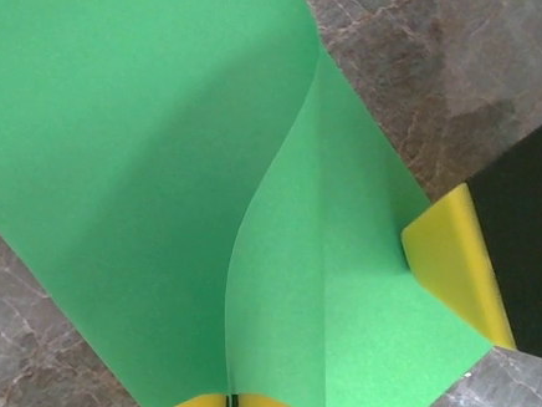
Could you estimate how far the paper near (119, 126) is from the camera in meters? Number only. 0.119
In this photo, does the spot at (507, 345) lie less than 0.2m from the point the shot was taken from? Yes.
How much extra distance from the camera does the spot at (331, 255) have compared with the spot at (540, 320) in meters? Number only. 0.035
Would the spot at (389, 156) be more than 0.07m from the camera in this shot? Yes.
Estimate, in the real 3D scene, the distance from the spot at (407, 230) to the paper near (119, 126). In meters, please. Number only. 0.078
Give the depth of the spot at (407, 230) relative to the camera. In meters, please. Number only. 0.131
